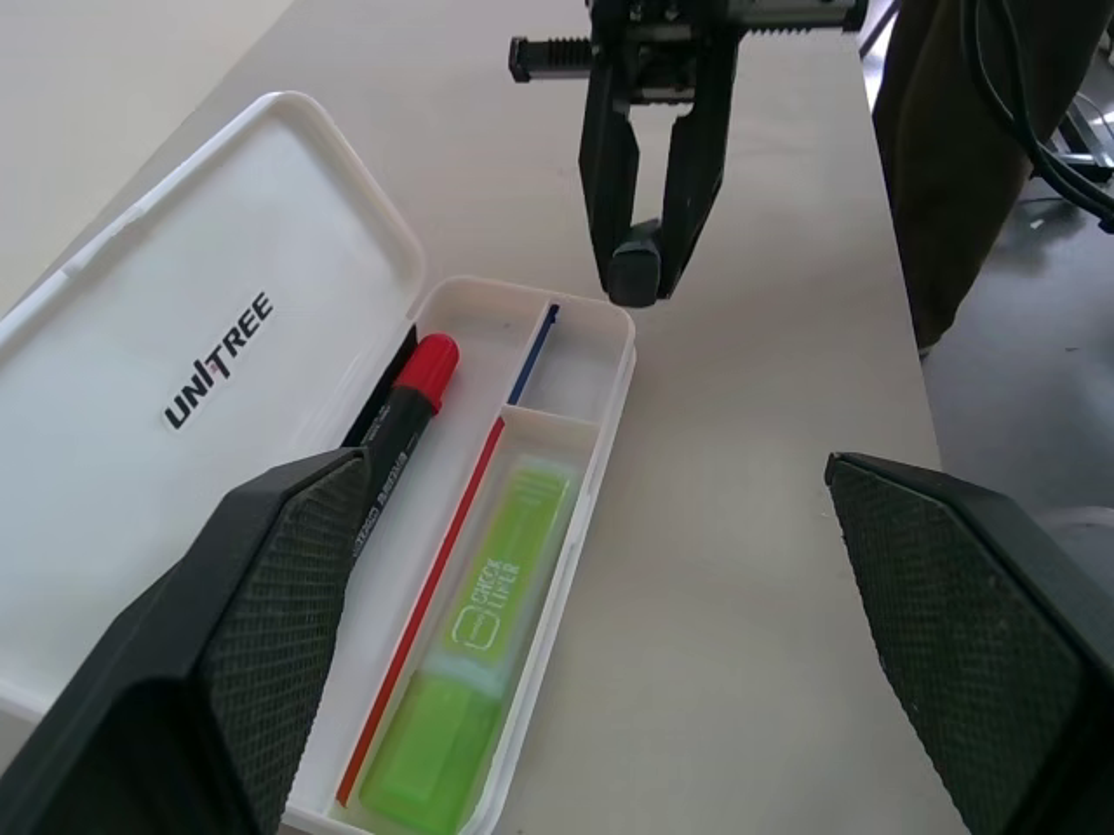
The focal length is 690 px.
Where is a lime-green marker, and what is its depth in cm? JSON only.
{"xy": [423, 773], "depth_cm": 19.3}
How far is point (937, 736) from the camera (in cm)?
7.4
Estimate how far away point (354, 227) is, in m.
0.251
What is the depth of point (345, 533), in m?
0.092
